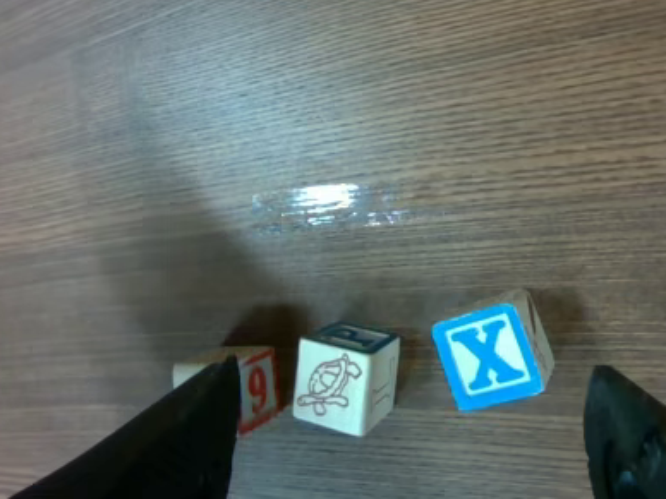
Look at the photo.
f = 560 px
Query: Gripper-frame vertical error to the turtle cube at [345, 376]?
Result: Move the gripper 71 millimeters down.
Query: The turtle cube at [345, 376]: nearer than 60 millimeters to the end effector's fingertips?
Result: No.
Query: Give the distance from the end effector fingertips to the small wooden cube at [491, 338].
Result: I estimate 87 millimeters.
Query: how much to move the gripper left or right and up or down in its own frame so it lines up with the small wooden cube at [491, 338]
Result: It's 25 millimeters right and 46 millimeters down.
